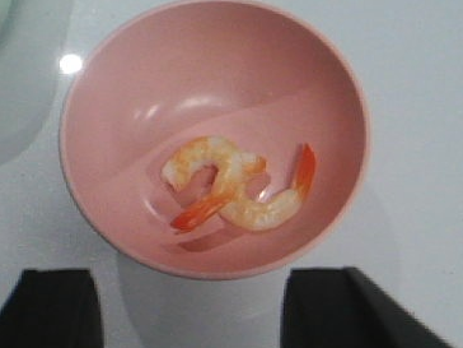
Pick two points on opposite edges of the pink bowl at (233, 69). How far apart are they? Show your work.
Real size ~ 13.1 cm
Opposite edges: (82, 72), (348, 205)
Apparent size = sqrt((348 - 82)**2 + (205 - 72)**2) = 297 px
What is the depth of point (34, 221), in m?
0.32
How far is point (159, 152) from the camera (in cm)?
31.9
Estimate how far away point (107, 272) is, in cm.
30.7
